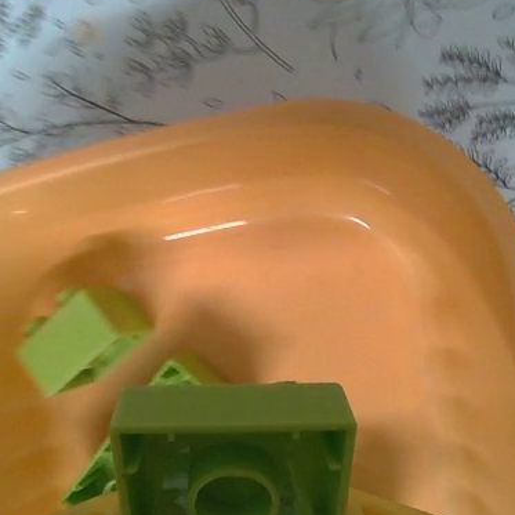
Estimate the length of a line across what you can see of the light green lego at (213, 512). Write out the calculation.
True size: about 3.0 cm
Endpoints: (123, 512), (343, 512)
Size in pixels = 343 - 123 = 220 px
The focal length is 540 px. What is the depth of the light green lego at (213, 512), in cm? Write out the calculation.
Depth = focal length * true size / size in pixels = 540 * 3.0 / 220 = 7.4 cm
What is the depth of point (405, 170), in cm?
13.1
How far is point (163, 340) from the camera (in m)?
0.19
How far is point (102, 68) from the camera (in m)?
0.20
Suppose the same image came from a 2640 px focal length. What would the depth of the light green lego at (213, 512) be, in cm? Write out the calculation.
Depth = focal length * true size / size in pixels = 2640 * 3.0 / 220 = 36.0 cm
